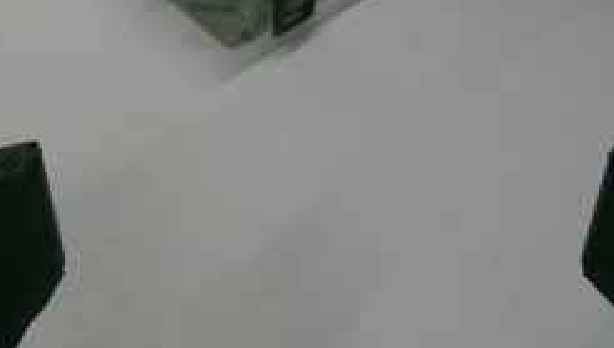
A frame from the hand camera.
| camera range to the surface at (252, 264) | 217 millimetres |
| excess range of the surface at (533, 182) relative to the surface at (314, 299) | 47 millimetres |
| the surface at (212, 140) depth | 252 millimetres |
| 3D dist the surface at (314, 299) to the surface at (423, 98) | 127 millimetres |
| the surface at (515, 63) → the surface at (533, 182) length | 81 millimetres |
